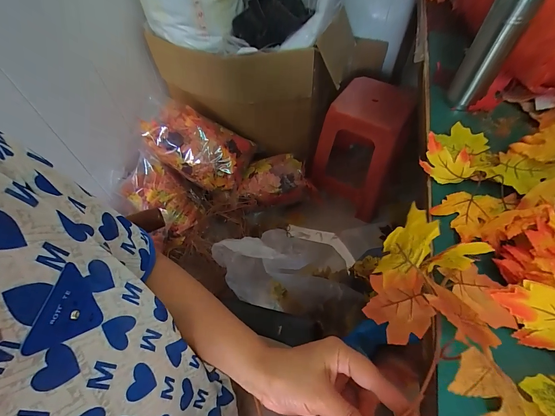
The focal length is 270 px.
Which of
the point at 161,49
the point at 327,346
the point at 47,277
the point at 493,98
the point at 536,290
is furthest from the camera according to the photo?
the point at 161,49

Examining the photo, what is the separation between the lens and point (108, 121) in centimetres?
108.7

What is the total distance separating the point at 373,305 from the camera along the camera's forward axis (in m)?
0.347

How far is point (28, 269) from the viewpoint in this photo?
6.85 inches

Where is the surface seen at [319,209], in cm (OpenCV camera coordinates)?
(20.4, 0.6, 132.1)

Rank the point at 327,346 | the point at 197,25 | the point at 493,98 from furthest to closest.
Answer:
1. the point at 197,25
2. the point at 493,98
3. the point at 327,346

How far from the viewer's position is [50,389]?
0.548 feet

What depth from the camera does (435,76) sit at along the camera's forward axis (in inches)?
23.42

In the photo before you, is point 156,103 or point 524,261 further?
point 156,103

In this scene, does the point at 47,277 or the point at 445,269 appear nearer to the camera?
the point at 47,277

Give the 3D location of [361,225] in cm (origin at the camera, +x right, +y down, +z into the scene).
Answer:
(39.3, 8.2, 126.2)

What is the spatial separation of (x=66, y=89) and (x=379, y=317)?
4.360 ft

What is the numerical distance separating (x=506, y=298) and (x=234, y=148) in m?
0.975

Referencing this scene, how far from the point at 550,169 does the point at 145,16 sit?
1.186 meters

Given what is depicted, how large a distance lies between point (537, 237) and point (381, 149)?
2.656 ft

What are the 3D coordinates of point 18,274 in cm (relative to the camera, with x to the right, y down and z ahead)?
(-16.4, 4.3, 16.8)

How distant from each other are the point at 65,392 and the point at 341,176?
3.848ft

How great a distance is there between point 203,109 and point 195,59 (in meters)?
0.216

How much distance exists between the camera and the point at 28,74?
3.359 ft

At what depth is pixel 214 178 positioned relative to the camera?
3.588ft

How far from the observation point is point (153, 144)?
103.0cm

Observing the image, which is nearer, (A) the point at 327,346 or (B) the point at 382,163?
(A) the point at 327,346

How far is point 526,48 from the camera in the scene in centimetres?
49.2
